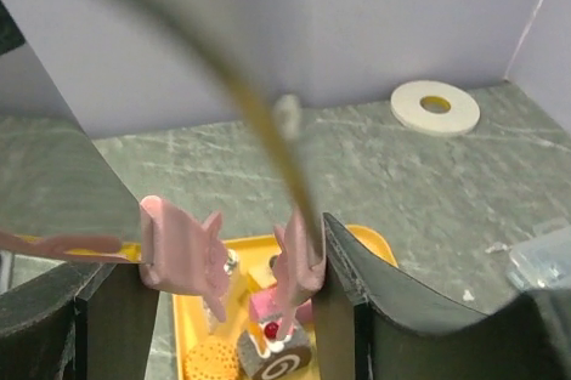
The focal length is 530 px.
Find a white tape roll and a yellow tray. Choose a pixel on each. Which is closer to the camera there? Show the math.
White tape roll: pixel (435, 108), depth ≈ 74.4 cm
Yellow tray: pixel (256, 248), depth ≈ 54.5 cm
Compare the depths: 54.5 < 74.4
Answer: yellow tray
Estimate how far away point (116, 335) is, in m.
0.10
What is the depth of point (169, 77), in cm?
67.5
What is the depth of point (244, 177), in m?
0.63
